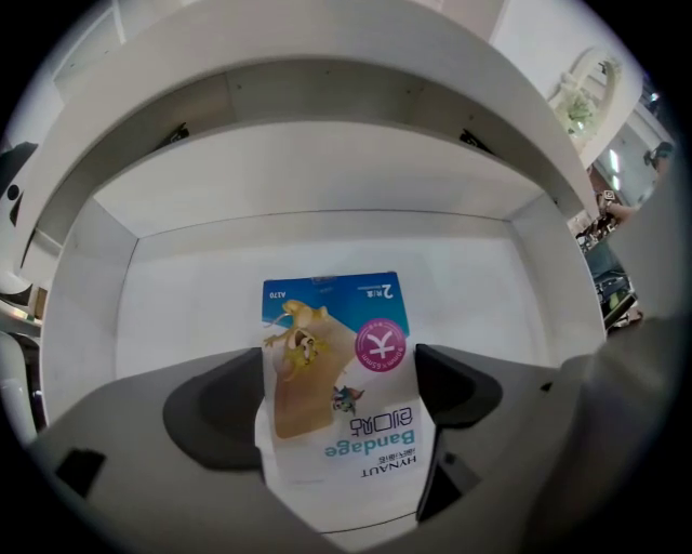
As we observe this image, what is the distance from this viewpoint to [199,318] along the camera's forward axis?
0.313 ft

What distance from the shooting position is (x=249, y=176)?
0.10 metres

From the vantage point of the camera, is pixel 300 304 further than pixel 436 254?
No

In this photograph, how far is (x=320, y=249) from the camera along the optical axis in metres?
0.13

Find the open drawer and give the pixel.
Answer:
[183,313]

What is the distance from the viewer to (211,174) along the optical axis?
88 millimetres

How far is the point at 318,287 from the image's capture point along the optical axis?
0.301 ft

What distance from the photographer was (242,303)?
10.4cm

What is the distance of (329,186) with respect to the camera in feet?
0.40

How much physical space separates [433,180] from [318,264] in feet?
0.40

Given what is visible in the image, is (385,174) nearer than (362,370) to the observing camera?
No

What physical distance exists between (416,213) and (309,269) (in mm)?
123

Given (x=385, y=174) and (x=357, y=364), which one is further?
(x=385, y=174)

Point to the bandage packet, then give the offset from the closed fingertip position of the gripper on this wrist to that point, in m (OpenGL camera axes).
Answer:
(330, 313), offset (-0.017, 0.030, 0.015)

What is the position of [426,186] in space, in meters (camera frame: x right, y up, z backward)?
(0.074, 0.079, -0.129)

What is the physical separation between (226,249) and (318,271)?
0.08 meters

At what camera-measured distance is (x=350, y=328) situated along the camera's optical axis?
0.09 metres

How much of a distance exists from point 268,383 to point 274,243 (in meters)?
0.10

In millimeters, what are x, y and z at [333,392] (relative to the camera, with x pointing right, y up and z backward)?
(-6, -64, -76)
